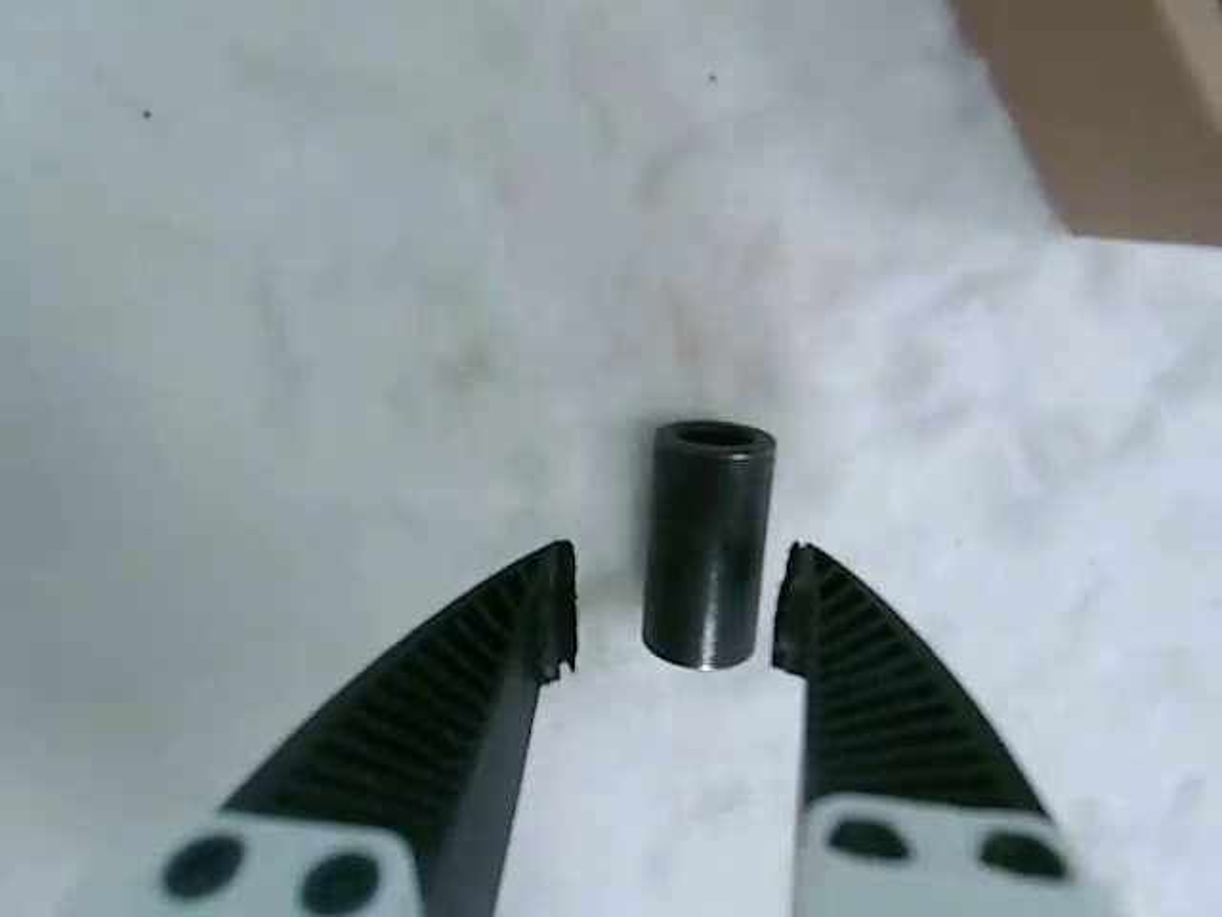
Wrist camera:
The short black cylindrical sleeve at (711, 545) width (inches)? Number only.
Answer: 0.7
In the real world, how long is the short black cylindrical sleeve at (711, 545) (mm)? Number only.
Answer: 36
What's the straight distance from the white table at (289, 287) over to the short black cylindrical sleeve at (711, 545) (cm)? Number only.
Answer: 7.2
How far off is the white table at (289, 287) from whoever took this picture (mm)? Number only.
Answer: 126
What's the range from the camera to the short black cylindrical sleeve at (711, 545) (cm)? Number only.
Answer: 12.0
